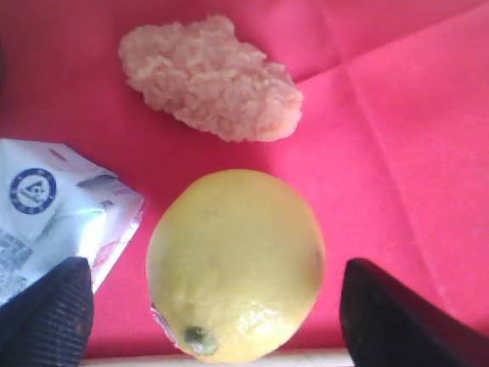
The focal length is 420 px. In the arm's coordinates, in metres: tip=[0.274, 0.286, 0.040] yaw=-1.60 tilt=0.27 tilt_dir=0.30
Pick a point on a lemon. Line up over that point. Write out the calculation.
Lemon: at (233, 264)
Where the gripper would land: (221, 288)
Error right in the image ≈ 0.003 m
Error up in the image ≈ 0.010 m
Image right, in the arm's axes = (cos(yaw), sin(yaw)) = (cos(-1.60), sin(-1.60)) = (-0.029, -1.000)
Image up, in the arm's axes = (-sin(yaw), cos(yaw)) = (1.000, -0.029)
Move = error right * image right + error up * image up = 0.003 * (-0.029, -1.000) + 0.010 * (1.000, -0.029) = (0.010, -0.003) m
New position = tip + move = (0.274, 0.286) + (0.010, -0.003) = (0.284, 0.283) m
Length of the move = sqrt(0.010^2 + (-0.003)^2) = 0.010 m
Lined up before the move (within 0.02 m)? 0.010 < 0.02, so yes
